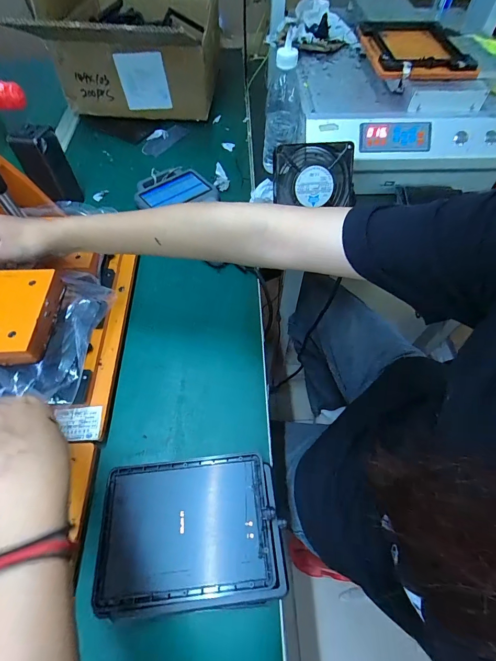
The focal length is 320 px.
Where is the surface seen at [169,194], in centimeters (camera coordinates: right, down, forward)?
(-14.2, -24.8, 57.9)

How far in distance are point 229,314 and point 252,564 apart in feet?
0.99

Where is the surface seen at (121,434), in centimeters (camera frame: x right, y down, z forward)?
(-15.1, 12.4, 37.9)

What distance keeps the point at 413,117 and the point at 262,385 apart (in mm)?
480

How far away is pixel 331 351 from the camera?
64.0cm

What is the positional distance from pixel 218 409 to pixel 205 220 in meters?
0.23

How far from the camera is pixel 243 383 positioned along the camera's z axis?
0.42 m

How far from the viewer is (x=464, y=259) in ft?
0.76

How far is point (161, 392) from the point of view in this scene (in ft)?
1.35

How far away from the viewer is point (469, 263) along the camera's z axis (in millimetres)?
230

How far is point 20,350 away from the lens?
300 mm

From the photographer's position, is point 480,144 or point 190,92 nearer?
point 480,144

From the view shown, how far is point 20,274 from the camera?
34.5cm

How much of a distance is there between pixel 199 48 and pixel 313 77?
0.22m

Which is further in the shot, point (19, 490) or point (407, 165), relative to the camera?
point (407, 165)

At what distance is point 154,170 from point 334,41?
420 mm

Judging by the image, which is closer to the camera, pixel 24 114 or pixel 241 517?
pixel 241 517

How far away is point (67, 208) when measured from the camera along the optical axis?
493 mm

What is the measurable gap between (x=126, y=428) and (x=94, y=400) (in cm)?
5.0

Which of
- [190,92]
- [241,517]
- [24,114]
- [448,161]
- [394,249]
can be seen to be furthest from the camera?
[24,114]

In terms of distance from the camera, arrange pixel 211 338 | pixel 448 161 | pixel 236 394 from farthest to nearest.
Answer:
pixel 448 161 → pixel 211 338 → pixel 236 394

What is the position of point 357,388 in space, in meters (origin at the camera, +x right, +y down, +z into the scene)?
(0.197, 0.104, 0.572)

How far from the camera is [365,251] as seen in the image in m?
0.26
